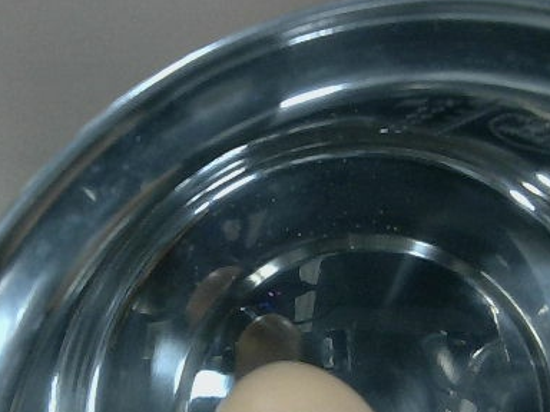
**3.3 inches — is the point at <503, 96> closer than that to the camera? Format: JSON**
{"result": false}

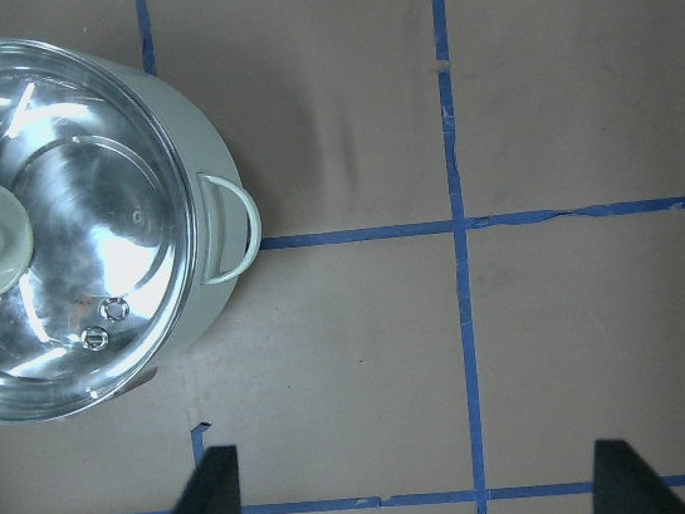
**45 inches — is the point at <285, 92> closer than that to the camera? Format: JSON**
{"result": true}

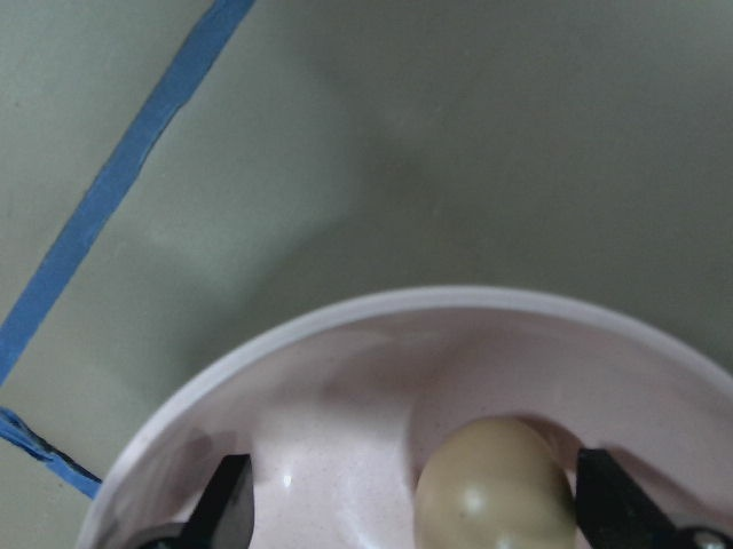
**13 inches — is the point at <567, 278> closer than that to the camera? Format: JSON**
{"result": true}

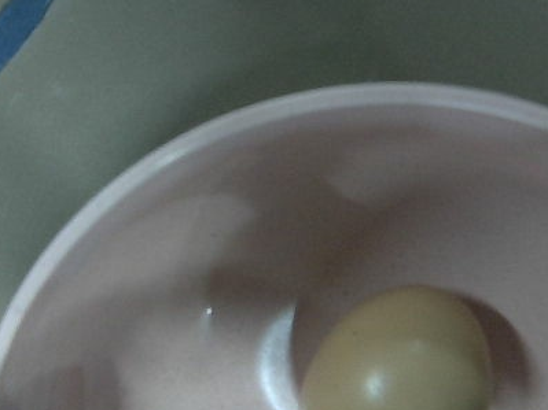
**4 inches — is the point at <368, 377> closer than that to the camera? Format: JSON**
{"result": false}

